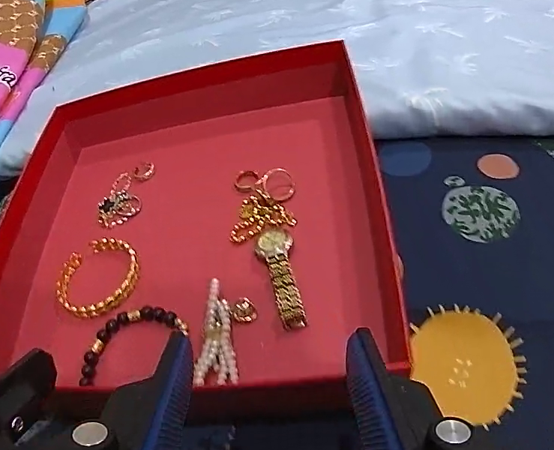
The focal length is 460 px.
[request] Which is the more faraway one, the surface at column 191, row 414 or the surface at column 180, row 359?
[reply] The surface at column 191, row 414
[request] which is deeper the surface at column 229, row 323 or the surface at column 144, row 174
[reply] The surface at column 144, row 174
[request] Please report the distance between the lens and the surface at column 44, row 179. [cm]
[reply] About 32.5 cm
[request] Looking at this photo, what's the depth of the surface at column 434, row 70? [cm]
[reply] About 35.9 cm
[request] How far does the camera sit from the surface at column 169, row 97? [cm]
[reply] About 34.8 cm
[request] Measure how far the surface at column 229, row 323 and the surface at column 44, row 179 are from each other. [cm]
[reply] About 19.8 cm
